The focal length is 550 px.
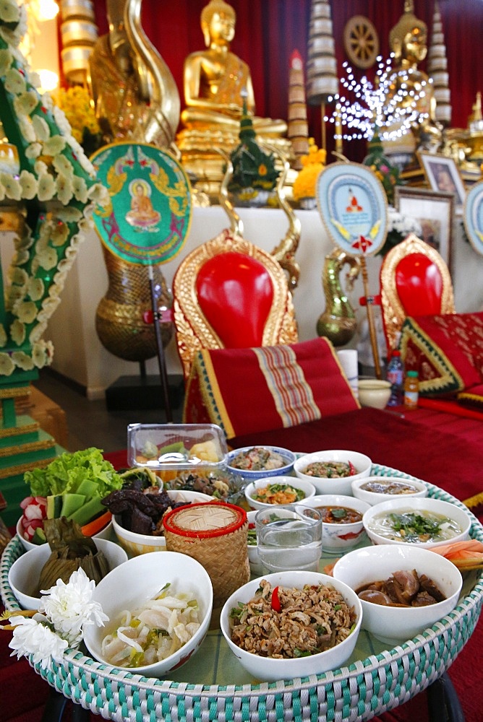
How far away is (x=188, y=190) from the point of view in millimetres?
2188

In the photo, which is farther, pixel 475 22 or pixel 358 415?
pixel 475 22

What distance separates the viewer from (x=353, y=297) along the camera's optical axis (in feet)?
14.3

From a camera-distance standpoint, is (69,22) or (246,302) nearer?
(246,302)

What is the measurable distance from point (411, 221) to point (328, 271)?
645mm

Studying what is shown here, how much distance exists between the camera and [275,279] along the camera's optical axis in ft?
7.86

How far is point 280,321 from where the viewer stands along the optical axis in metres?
2.38

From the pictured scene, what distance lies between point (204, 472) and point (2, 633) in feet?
1.52

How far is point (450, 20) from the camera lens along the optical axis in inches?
307

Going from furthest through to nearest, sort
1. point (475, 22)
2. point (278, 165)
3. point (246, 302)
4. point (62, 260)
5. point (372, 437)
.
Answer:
point (475, 22) → point (278, 165) → point (246, 302) → point (372, 437) → point (62, 260)

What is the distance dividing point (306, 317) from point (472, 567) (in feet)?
11.3

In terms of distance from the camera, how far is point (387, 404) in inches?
101

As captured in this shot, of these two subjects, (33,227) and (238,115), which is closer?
(33,227)

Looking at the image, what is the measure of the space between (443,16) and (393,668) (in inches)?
362

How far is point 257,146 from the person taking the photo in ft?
11.3

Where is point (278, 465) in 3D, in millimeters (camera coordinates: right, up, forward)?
(82, -231, 1208)

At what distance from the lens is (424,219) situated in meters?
3.97

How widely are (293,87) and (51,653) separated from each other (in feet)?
21.5

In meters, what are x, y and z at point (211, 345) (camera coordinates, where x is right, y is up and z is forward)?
(-0.12, 0.06, 2.18)

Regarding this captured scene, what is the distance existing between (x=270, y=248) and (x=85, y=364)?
4.94 ft

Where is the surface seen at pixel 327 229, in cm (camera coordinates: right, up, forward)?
(43, 66, 271)

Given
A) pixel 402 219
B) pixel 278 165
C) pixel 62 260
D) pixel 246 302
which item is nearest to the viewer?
pixel 62 260

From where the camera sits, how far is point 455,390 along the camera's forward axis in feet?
7.82
